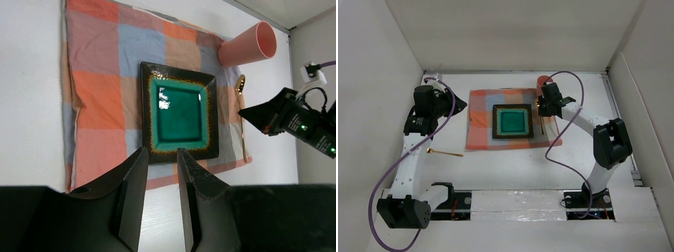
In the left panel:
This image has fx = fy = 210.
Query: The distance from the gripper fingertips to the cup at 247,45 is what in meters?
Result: Distance is 0.430 m.
